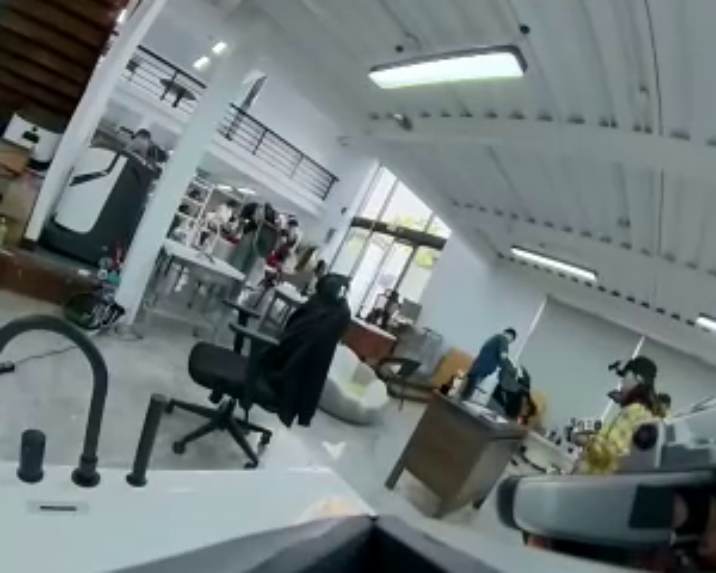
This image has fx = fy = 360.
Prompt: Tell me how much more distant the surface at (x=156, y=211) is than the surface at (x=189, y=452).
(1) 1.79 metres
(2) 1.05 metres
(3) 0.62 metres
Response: (2)

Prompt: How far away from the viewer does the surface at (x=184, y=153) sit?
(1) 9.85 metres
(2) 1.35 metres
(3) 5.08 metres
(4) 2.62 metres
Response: (4)

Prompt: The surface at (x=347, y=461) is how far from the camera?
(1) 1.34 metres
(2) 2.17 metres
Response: (2)

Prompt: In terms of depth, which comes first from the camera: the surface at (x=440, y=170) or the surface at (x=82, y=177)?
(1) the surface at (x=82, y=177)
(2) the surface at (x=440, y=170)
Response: (1)

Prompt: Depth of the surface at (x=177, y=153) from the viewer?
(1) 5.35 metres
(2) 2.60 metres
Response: (2)

